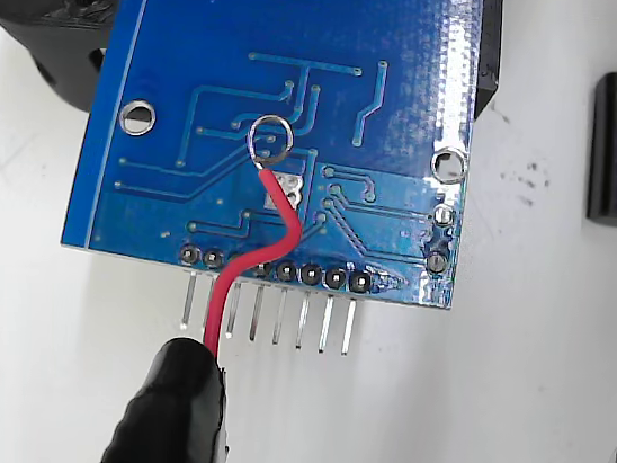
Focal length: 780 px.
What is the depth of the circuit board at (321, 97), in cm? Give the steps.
Actual span: about 8.8 cm
Edges: (102, 70), (473, 117)
Apparent span = sqrt((473 - 102)^2 + (117 - 70)^2) = 374 px
Depth = focal length * actual span / apparent span = 780 * 8.8 / 374 = 18.4 cm
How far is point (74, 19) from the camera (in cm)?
19.0
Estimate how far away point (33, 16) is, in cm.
19.0
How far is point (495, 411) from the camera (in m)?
0.236
